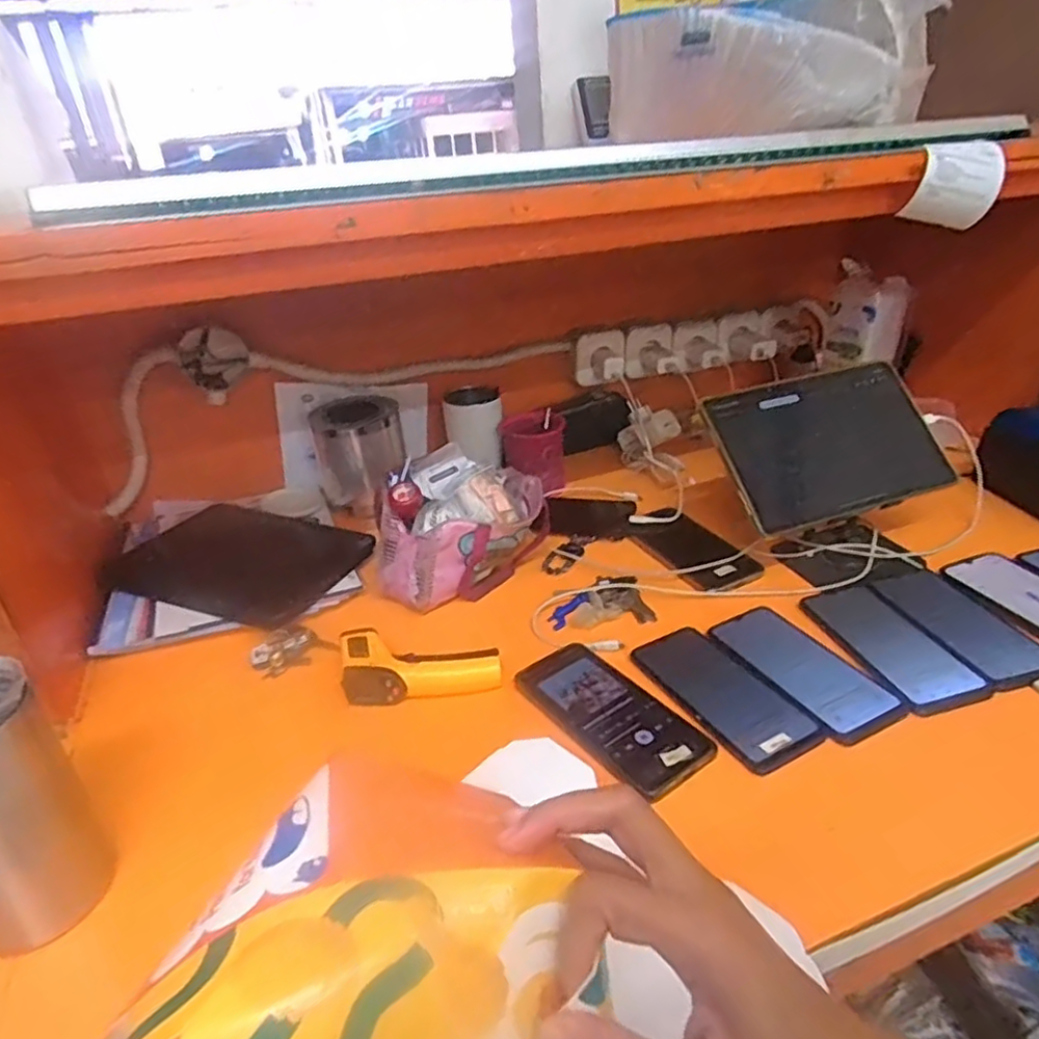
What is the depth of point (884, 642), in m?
0.594
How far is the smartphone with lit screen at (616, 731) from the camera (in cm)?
55.3
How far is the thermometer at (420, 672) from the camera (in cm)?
60.8
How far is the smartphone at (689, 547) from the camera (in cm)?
75.7
